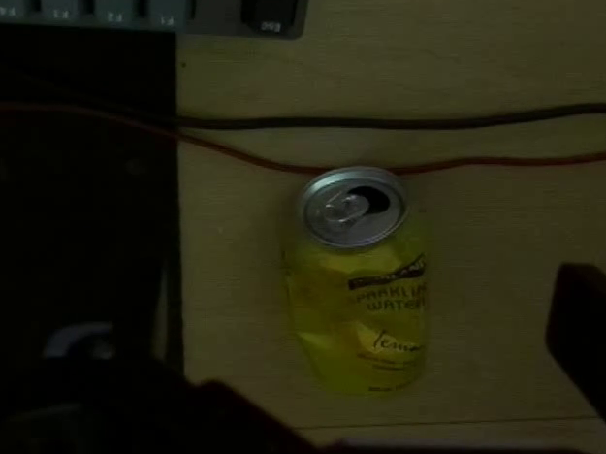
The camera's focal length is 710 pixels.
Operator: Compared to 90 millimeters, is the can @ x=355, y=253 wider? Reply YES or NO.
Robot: NO
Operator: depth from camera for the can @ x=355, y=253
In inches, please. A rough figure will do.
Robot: The camera is 13 inches from the can @ x=355, y=253.
